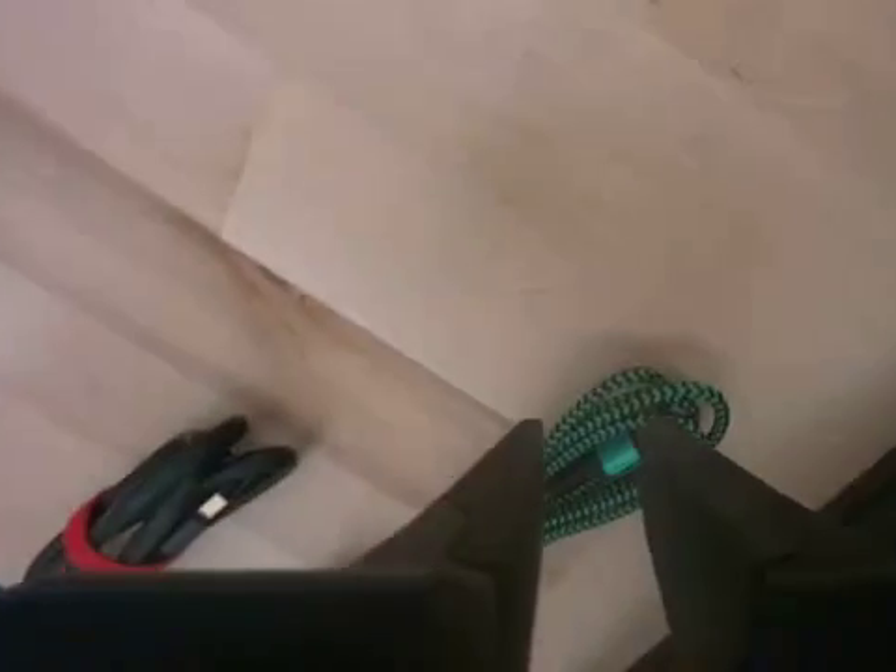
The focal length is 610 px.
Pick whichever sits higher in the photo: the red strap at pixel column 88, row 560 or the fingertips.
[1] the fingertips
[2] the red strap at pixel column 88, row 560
1
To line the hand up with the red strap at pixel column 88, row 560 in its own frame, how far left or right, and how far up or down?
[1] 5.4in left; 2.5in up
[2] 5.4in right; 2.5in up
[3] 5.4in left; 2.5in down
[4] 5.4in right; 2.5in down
3
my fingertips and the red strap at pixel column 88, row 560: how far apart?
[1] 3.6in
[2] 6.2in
2
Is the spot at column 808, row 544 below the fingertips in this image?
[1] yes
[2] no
1
